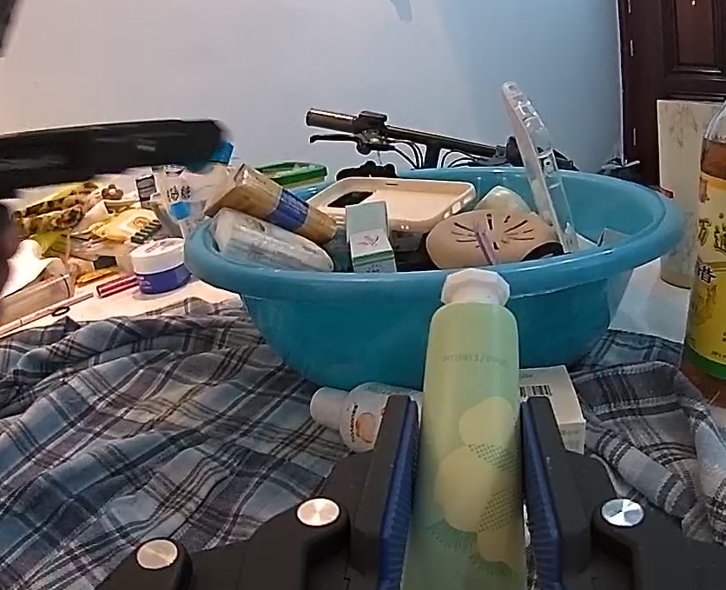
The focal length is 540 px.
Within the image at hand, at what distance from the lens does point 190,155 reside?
0.703 feet

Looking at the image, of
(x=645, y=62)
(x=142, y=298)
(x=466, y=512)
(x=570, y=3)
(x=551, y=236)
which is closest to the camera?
(x=466, y=512)

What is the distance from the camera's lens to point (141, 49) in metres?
0.891

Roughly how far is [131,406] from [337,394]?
16.7cm

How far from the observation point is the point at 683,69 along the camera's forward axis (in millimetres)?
3149

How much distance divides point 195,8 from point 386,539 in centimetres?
113.6

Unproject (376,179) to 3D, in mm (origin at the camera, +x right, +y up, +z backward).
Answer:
(11, 103, -471)

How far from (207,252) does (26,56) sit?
0.747 m

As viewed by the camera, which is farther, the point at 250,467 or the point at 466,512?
the point at 250,467

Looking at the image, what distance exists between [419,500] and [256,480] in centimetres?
18.8

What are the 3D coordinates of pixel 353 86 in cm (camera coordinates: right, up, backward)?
(-3.8, 55.9, -137.1)

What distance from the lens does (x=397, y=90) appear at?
4.956ft

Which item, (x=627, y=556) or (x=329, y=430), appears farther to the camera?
(x=329, y=430)

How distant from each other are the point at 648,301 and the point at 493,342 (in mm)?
349

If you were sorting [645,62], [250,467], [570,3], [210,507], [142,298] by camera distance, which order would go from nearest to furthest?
[210,507] < [250,467] < [142,298] < [570,3] < [645,62]

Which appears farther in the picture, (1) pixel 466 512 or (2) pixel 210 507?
(2) pixel 210 507

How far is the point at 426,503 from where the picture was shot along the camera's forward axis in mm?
100

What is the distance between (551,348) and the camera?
0.271 meters

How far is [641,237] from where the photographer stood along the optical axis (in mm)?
247

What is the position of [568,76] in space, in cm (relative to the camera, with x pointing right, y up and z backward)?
(109.9, 121.4, -261.4)

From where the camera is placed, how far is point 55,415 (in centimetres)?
32.8

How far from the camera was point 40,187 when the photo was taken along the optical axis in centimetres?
16.6

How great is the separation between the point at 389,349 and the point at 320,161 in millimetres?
1131
